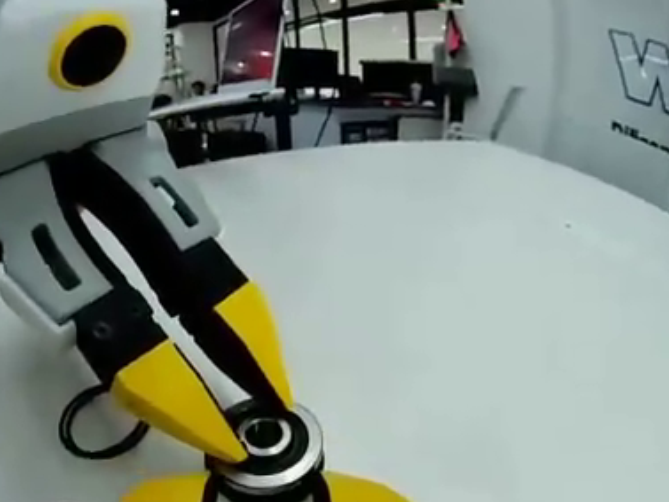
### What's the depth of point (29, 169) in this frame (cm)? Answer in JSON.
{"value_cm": 9.0}

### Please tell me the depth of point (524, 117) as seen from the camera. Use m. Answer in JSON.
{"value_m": 1.853}

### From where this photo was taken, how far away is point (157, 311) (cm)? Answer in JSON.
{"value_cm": 21.1}

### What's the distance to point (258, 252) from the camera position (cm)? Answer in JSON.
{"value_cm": 29.1}

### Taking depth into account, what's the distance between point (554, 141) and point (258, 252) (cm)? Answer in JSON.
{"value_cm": 202.9}

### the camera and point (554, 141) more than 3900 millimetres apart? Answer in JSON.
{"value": false}

